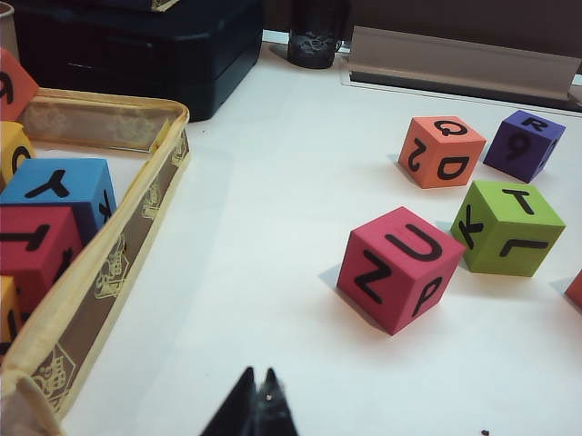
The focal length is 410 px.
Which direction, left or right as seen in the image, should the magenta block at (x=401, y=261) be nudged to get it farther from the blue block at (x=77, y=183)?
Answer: Right.
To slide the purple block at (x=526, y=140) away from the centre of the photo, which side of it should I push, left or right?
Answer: Left.
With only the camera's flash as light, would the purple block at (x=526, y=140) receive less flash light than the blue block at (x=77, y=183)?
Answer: Yes.
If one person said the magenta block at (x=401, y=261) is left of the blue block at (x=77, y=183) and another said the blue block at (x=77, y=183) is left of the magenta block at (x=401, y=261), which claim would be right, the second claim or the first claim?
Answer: The second claim.
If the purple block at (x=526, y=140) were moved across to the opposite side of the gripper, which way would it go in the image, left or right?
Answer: Left.
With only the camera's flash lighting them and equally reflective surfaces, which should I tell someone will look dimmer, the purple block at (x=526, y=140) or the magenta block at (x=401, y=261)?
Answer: The purple block.
